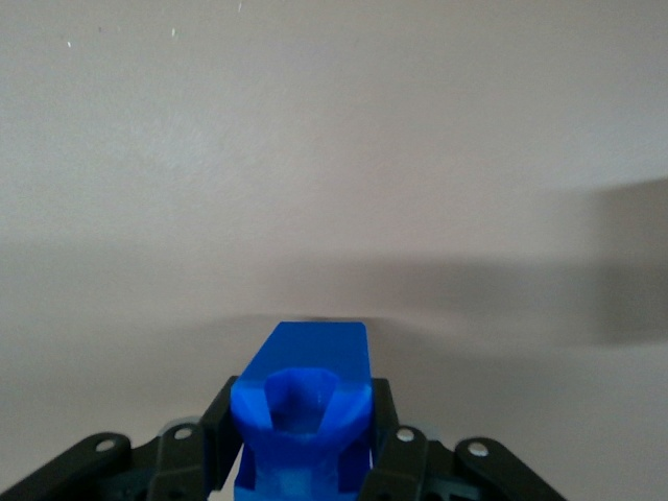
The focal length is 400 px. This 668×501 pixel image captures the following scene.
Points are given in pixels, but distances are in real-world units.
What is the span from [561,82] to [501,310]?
0.137 metres

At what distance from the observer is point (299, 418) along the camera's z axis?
134mm

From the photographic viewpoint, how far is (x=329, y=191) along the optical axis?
0.784 feet

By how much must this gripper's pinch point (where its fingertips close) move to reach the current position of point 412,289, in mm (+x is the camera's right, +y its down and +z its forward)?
(54, -30, 88)

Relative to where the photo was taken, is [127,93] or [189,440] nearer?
[189,440]

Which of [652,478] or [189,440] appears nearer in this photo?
[189,440]

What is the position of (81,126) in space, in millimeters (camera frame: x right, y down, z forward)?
(-154, -75, 239)

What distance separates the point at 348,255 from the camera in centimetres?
24.2

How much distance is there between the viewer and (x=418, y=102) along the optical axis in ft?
0.764

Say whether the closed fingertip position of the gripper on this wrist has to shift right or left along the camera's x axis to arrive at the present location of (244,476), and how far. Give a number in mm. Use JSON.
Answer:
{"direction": "left", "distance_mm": 18}

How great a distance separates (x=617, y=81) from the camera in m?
0.229

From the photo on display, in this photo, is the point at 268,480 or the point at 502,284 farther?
the point at 502,284

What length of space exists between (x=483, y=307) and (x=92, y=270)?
0.792 feet

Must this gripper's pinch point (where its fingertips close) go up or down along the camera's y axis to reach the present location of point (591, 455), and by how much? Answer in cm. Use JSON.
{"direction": "down", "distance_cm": 7.5}

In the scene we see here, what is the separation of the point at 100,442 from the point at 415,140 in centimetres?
20.5

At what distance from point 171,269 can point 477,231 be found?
0.186m

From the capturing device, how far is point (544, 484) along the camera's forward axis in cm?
8.9

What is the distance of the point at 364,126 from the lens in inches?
9.25

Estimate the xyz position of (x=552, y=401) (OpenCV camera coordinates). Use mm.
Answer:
(133, 93, 247)

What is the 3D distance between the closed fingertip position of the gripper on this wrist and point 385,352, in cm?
10.0

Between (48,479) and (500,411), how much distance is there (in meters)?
0.236

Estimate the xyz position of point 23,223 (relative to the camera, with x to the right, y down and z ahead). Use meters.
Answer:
(-0.195, -0.017, 0.246)

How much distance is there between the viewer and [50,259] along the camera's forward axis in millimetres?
247

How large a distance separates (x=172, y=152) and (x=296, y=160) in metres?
0.075

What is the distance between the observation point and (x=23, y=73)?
0.237m
